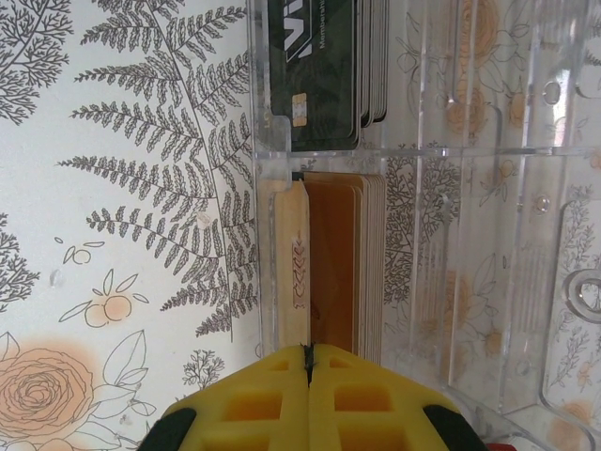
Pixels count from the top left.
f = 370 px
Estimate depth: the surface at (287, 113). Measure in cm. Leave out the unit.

13.5

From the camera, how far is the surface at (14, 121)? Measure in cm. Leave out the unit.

12.4

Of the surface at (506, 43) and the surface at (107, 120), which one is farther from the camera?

surface at (506, 43)

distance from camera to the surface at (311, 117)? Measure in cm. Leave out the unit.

12.5

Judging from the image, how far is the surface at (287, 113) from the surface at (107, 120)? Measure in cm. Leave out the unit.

6.6

